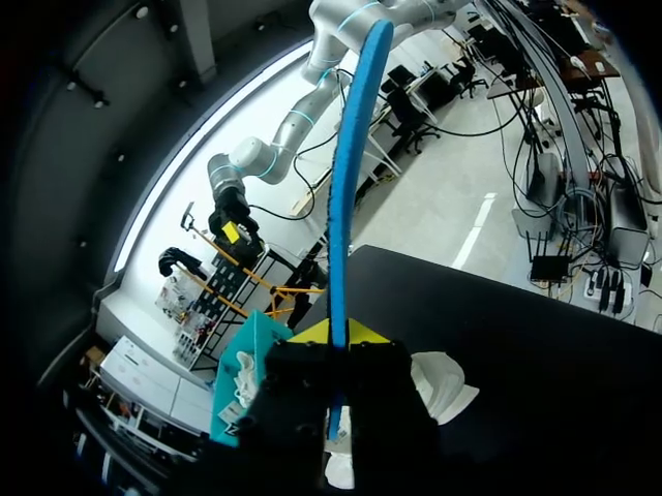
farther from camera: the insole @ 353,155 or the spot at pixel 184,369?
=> the spot at pixel 184,369
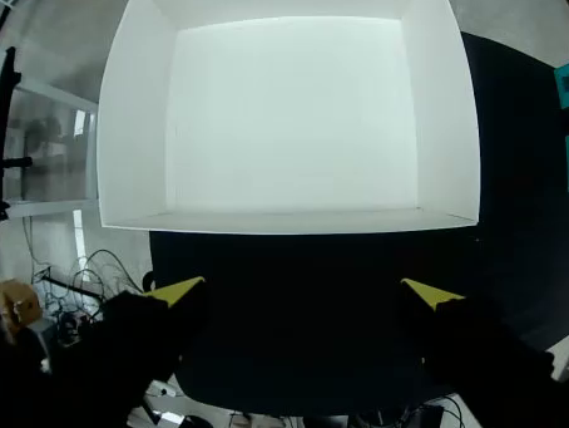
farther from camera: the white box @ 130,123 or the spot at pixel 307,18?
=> the spot at pixel 307,18
